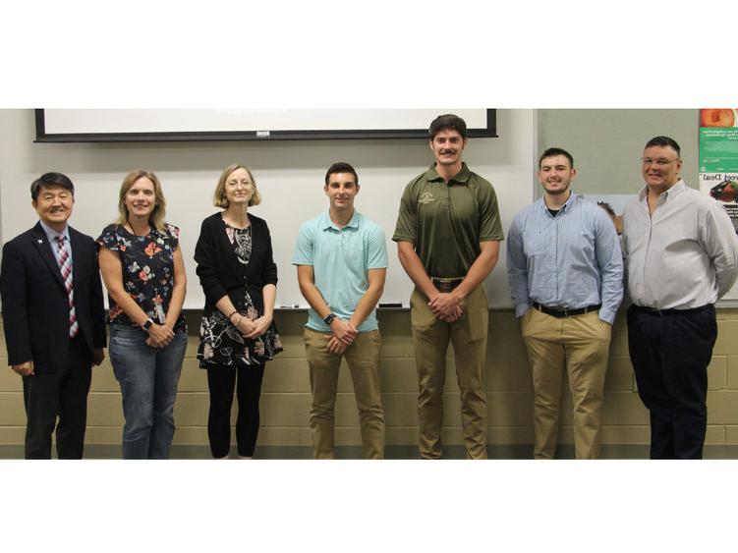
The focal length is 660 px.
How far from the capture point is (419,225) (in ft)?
11.1

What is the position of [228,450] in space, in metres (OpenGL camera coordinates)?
(-0.73, -0.90, -3.41)

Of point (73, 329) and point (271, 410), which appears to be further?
point (271, 410)

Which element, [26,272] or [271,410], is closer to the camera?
[26,272]

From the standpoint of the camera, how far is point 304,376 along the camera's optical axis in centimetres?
379

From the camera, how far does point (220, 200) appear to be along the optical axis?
3.38 m

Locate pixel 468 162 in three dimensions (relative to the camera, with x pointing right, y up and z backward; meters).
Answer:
(0.56, 0.64, -3.70)

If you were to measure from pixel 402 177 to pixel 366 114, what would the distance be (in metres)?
0.40

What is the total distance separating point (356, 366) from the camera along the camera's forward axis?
11.0ft

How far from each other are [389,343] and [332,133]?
48.1 inches

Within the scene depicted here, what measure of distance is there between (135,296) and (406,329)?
1.48m

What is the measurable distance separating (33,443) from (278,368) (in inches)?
51.7

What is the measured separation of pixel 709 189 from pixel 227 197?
8.66ft

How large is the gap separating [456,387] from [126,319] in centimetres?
184

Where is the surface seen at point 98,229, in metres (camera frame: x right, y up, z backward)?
(-1.54, 0.27, -3.75)

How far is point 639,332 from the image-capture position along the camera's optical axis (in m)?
3.33

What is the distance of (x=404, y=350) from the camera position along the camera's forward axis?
3766 mm

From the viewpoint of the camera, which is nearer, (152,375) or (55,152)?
(152,375)

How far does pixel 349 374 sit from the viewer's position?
3.80 metres

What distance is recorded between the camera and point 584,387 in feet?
11.1

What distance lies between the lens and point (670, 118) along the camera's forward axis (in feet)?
12.0
